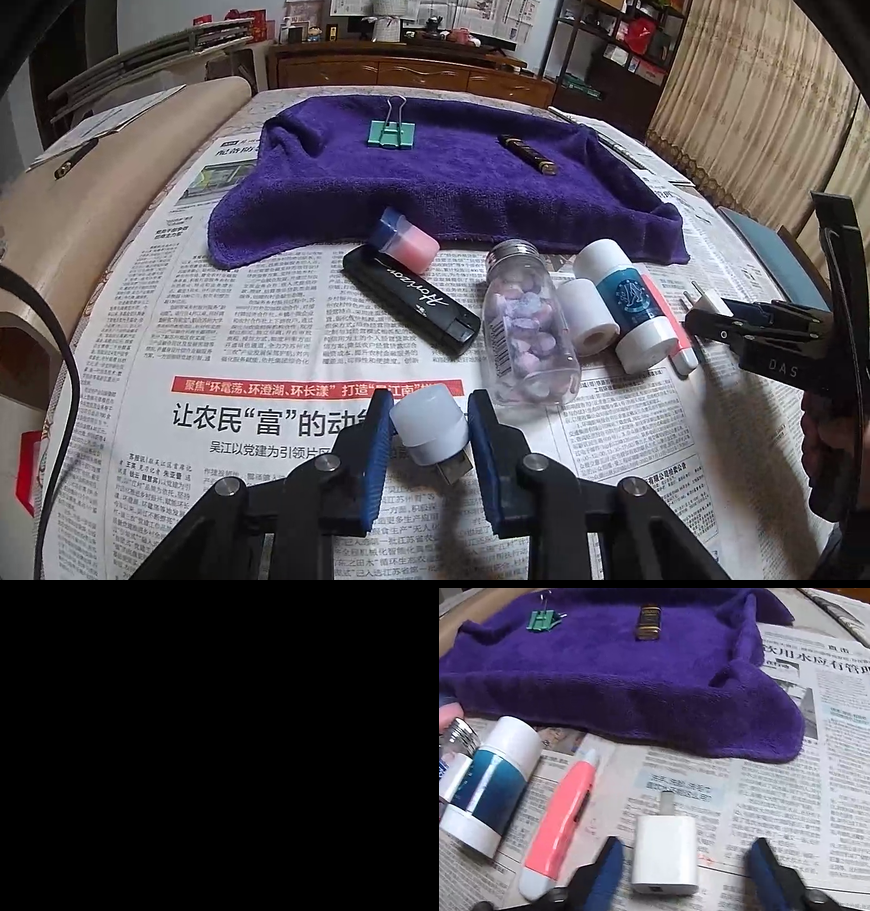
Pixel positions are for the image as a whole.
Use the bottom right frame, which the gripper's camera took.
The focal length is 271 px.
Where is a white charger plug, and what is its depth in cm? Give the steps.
Position in the image: (666, 857)
Edges: (634, 843), (697, 843)
Size in pixels = 697 - 634 = 63 px
Actual size ~ 2.4 cm
Depth = focal length * actual size / size in pixels = 271 * 2.4 / 63 = 10.3 cm
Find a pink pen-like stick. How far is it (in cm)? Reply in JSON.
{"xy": [561, 822], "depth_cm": 12.0}
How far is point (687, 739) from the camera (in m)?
0.152
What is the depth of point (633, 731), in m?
0.156
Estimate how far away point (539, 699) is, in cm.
15.5
